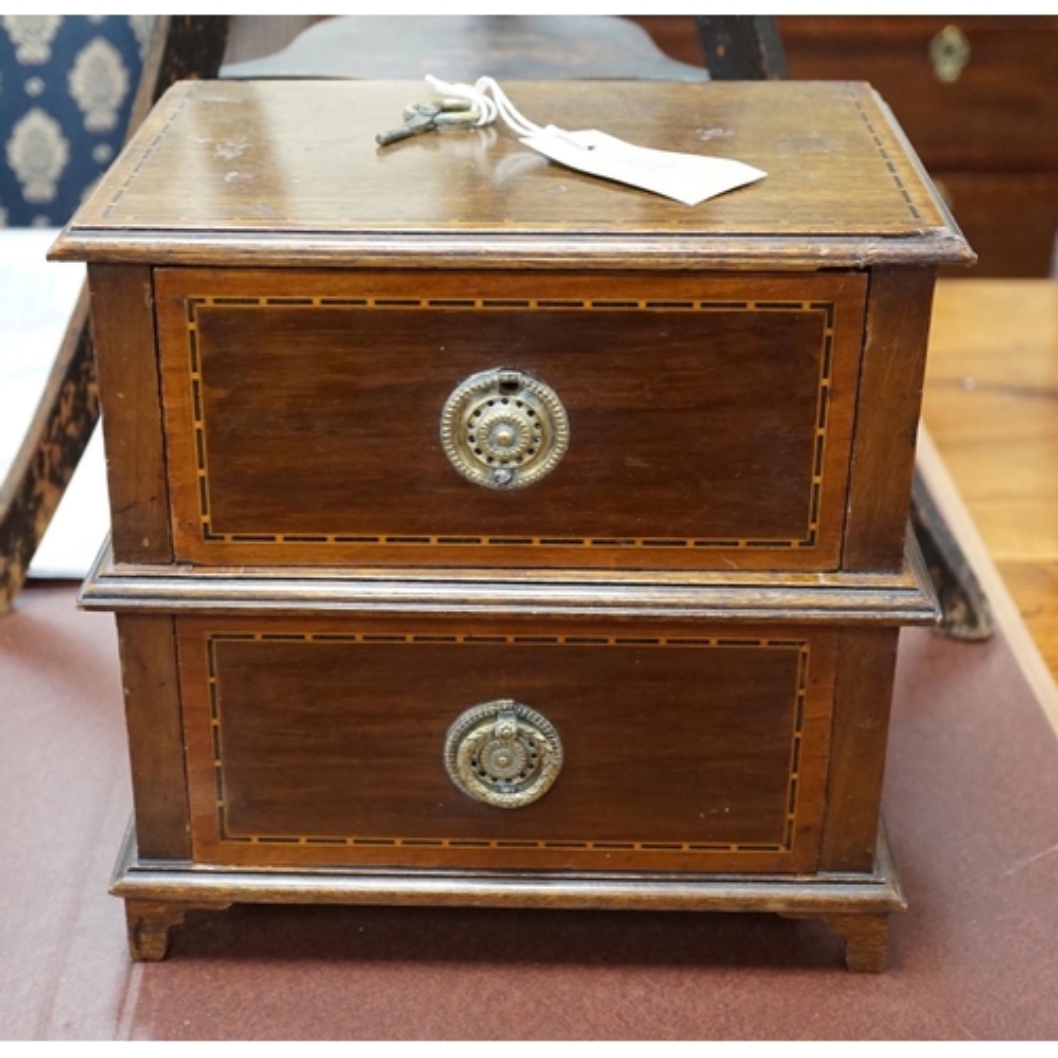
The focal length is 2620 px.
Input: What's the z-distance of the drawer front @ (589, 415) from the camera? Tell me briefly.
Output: Roughly 82.0 centimeters.
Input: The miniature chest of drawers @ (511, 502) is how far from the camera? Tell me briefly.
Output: Looks like 83.1 centimeters.
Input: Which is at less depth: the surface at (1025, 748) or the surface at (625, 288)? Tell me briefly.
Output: Should be the surface at (625, 288).
